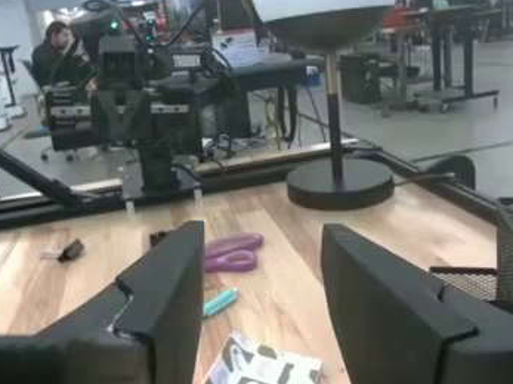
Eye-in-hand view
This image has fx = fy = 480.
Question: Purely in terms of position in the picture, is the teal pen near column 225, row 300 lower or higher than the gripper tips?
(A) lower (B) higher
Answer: (A)

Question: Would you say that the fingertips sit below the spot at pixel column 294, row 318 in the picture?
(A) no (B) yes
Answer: (A)

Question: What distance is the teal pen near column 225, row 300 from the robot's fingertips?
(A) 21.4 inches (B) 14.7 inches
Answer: (B)

